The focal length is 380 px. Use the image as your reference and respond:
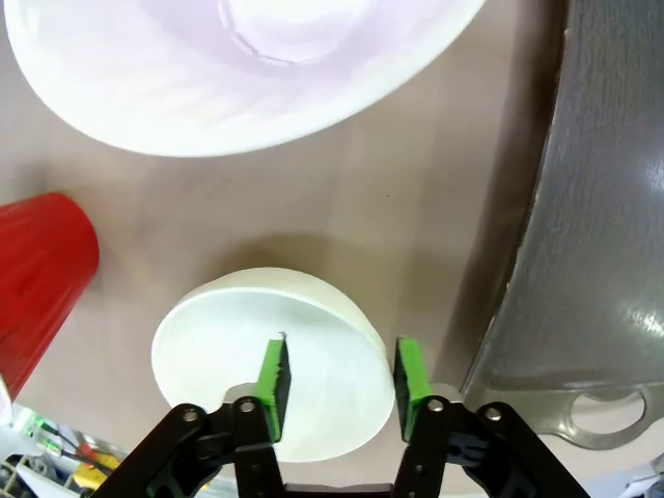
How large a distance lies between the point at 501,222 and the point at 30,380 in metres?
0.41

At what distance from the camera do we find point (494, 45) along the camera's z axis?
0.437ft

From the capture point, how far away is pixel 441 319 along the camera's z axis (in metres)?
0.20

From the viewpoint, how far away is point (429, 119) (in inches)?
5.95

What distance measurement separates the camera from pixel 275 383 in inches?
4.60

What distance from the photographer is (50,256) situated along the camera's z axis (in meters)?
0.14

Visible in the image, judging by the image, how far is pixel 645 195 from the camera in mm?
151

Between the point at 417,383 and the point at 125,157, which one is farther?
the point at 125,157

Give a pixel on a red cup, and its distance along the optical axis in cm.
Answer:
[42, 280], 13.6 cm

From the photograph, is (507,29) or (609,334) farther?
(609,334)

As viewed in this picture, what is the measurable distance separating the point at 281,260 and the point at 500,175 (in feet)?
0.37

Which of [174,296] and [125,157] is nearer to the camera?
[125,157]

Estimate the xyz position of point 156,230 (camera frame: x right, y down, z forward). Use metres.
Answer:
(-0.096, -0.014, 0.183)

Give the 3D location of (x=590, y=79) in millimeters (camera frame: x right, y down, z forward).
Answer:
(116, -81, 130)

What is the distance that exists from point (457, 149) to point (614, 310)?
0.14 metres

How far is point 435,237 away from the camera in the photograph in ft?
0.58

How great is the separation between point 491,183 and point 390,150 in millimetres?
49

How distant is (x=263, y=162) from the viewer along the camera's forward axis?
0.16 meters
